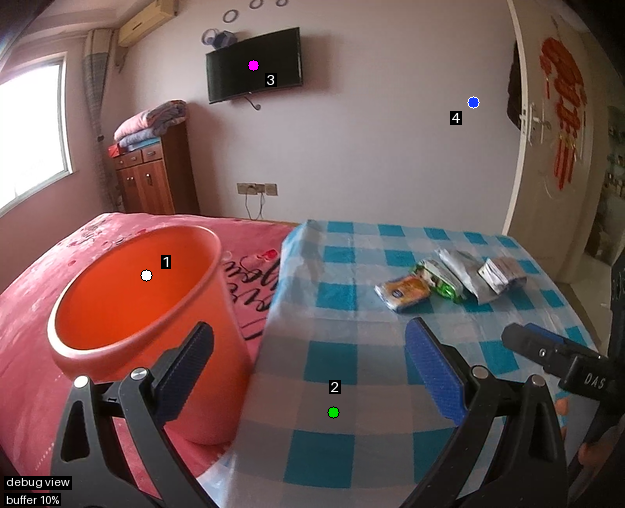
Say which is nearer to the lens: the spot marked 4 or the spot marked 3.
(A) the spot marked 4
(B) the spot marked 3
A
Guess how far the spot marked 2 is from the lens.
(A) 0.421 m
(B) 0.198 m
B
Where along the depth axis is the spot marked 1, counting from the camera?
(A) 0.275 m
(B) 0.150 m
A
